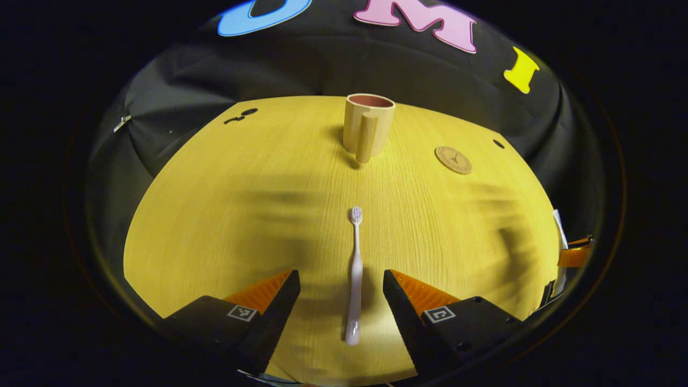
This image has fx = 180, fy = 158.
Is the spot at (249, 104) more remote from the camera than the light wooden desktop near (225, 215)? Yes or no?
yes

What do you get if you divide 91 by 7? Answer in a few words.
It is 13

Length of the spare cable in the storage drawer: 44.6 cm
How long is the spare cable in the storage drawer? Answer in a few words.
44.6 cm

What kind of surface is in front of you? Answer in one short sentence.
It is a light wooden tabletop with a dark cloth backdrop behind it.

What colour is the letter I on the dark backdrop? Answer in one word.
Yellow

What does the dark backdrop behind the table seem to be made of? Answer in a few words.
Black fabric

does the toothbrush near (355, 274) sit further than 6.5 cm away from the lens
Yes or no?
yes

